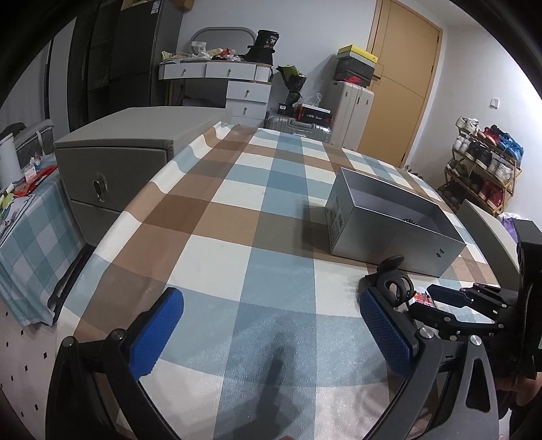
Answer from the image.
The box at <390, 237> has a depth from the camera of 19.0 cm.
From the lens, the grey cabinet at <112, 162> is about 30.2 cm away.
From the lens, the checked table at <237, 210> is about 24.6 cm away.
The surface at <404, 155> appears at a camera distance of 205.1 cm.
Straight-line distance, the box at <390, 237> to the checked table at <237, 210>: 17.4 cm.
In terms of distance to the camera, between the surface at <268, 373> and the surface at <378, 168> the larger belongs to the surface at <378, 168>.
